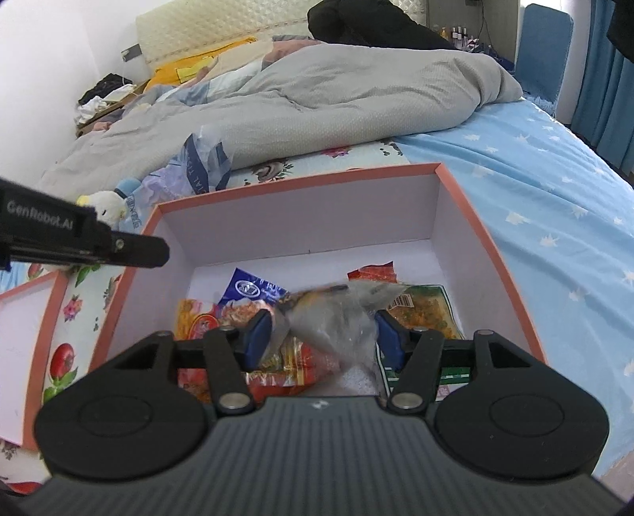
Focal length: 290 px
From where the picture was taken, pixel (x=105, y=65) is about 54.8 in away.
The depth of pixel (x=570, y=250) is 12.1 in.
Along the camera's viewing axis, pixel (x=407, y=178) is 11.9 in out.
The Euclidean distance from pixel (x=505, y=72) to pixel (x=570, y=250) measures 22.8 in.
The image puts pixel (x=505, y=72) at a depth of 23.0 in.
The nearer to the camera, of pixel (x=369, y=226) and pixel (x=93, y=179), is pixel (x=369, y=226).
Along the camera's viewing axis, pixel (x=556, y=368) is 8.5 in out.
